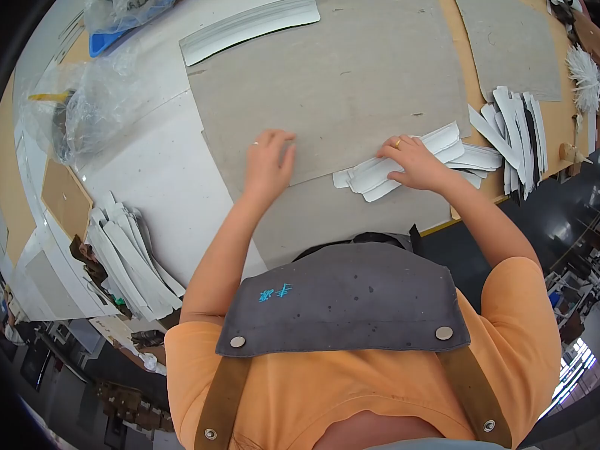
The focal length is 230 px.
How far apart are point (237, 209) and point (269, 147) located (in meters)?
0.102

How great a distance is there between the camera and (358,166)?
0.425 m

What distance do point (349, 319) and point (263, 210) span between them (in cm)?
20.4

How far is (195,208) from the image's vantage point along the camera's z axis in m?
0.455

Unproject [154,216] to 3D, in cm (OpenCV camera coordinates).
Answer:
(-33.6, -1.7, 45.4)

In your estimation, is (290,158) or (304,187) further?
(304,187)

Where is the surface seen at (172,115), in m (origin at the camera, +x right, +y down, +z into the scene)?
(-0.251, -0.204, 0.359)

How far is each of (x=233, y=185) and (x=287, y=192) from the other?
107mm

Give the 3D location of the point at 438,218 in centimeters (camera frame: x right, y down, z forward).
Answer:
(32.4, -1.5, 47.3)

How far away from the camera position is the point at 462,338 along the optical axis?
129 mm

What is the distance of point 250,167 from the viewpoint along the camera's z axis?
13.40 inches

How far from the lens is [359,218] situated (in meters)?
0.464

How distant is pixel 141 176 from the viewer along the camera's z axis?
0.406 m

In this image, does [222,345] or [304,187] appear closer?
[222,345]

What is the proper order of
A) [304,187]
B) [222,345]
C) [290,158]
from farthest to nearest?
[304,187] > [290,158] > [222,345]

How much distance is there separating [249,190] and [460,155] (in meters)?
0.433

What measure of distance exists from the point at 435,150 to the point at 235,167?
40.3 centimetres

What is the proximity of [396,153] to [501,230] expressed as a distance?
0.216 m

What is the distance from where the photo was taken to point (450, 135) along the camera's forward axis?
38.4cm

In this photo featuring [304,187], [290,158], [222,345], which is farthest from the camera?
[304,187]

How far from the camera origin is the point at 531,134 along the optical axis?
343mm

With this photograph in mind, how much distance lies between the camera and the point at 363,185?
438 mm
